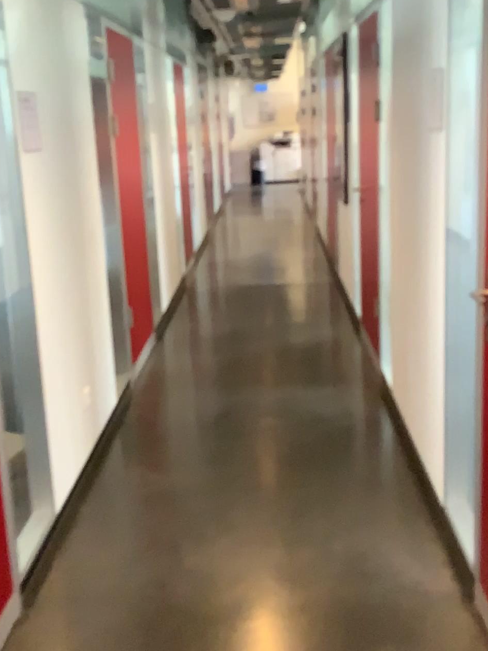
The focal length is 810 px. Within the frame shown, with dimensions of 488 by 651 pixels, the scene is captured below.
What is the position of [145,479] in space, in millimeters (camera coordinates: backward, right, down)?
(-3662, -438, 688)

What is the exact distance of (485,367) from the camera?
2135mm

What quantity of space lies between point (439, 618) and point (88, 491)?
1.61m

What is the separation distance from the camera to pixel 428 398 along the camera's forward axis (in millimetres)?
3338

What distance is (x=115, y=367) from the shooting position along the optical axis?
4.73m

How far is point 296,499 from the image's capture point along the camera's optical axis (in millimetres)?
3440

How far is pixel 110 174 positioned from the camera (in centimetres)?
464

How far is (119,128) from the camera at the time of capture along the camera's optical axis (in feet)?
15.8

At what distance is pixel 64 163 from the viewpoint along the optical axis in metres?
3.52

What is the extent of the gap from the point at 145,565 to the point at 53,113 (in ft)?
6.09

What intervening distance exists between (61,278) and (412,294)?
5.17 feet

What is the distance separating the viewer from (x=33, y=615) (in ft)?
8.86

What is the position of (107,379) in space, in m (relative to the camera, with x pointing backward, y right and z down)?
(-4.49, -0.75, 0.30)

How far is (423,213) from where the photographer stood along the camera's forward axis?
132 inches

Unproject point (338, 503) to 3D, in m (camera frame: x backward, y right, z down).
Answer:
(-3.39, 0.39, 0.73)
